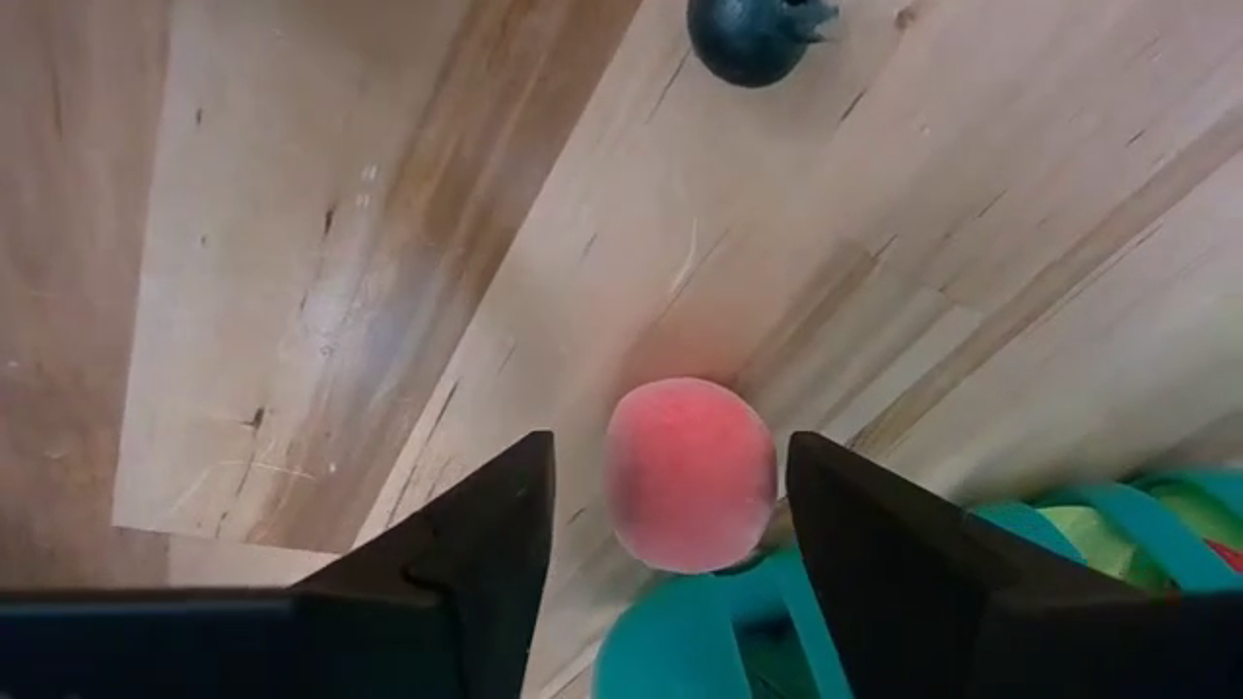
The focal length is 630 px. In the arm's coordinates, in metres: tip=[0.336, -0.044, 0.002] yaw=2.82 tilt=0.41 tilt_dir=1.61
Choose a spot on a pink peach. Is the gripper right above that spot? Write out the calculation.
Pink peach: at (692, 472)
Where the gripper would land: (683, 464)
Gap right in the picture ~ -0.001 m
Gap up in the picture ~ 0.008 m
Picture right, in the arm's axes = (cos(yaw), sin(yaw)) = (cos(2.82), sin(2.82)) = (-0.949, 0.316)
Picture up, in the arm's axes = (-sin(yaw), cos(yaw)) = (-0.316, -0.949)
Move = gap right * picture right + gap up * picture up = -0.001 * (-0.949, 0.316) + 0.008 * (-0.316, -0.949) = (-0.002, -0.008) m
Goal = tip + move = (0.336, -0.044) + (-0.002, -0.008) = (0.334, -0.052) m
Distance to move = sqrt((-0.002)**2 + (-0.008)**2) = 0.008 m
Lined up (within 0.02 m)? 0.008 < 0.02, so yes
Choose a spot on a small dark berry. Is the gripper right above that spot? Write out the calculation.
Small dark berry: at (754, 30)
Where the gripper would land: (683, 464)
Gap right in the picture ~ 0.004 m
Gap up in the picture ~ 0.069 m
Picture right, in the arm's axes = (cos(yaw), sin(yaw)) = (cos(2.82), sin(2.82)) = (-0.949, 0.316)
Picture up, in the arm's axes = (-sin(yaw), cos(yaw)) = (-0.316, -0.949)
Move = gap right * picture right + gap up * picture up = 0.004 * (-0.949, 0.316) + 0.069 * (-0.316, -0.949) = (-0.026, -0.064) m
Goal = tip + move = (0.336, -0.044) + (-0.026, -0.064) = (0.310, -0.108) m
Distance to move = sqrt((-0.026)**2 + (-0.064)**2) = 0.069 m
Lined up (within 0.02 m)? 0.069 >= 0.02, so no
